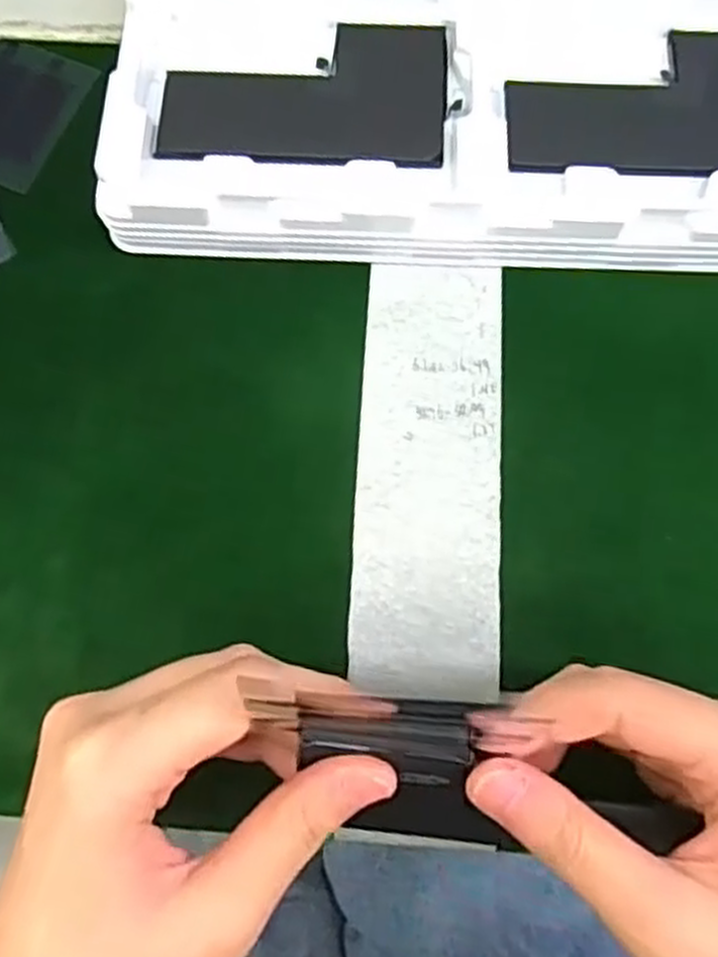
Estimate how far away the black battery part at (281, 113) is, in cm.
30.8
